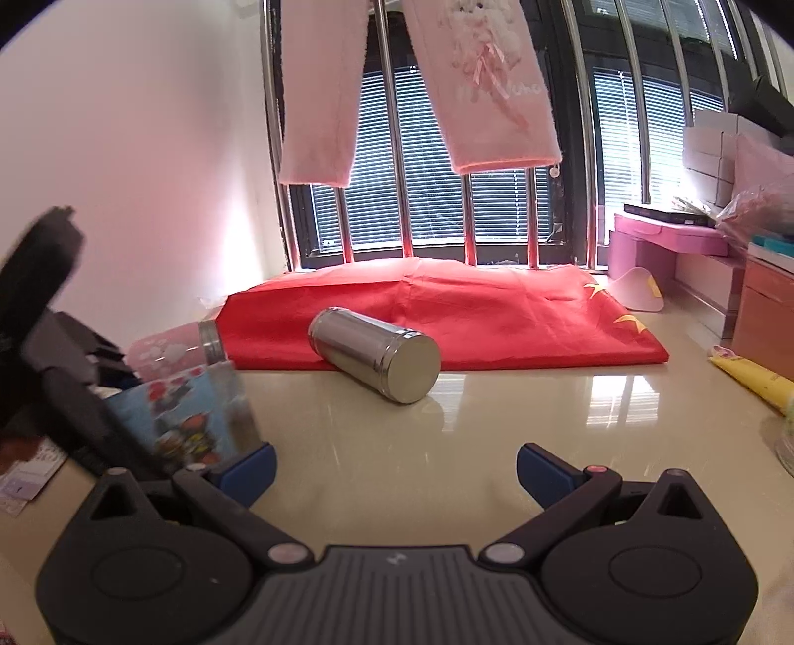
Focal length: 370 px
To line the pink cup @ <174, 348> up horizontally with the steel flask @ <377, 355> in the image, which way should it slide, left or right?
Right

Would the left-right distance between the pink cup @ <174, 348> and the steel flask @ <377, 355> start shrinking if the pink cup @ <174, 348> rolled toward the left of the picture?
No

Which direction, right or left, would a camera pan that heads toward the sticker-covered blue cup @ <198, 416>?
Left

